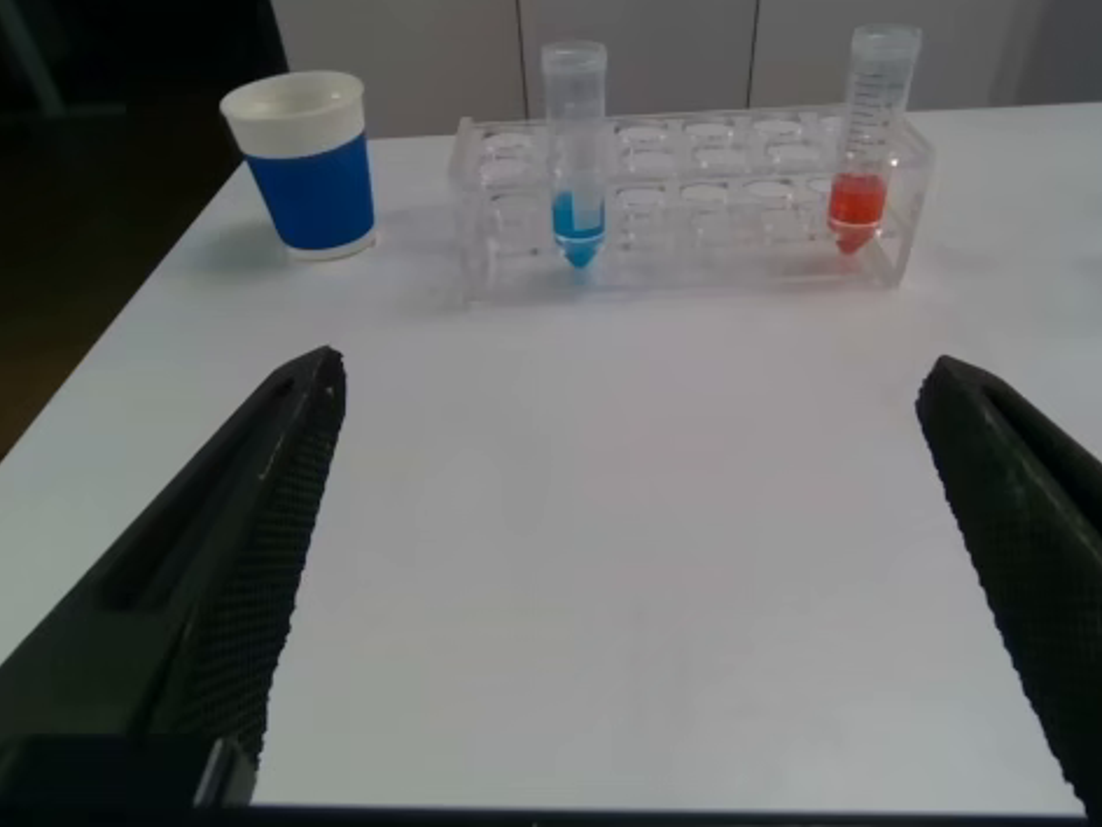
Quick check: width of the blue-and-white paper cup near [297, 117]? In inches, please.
around 2.5 in
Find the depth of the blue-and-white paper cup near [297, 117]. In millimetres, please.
around 395 mm
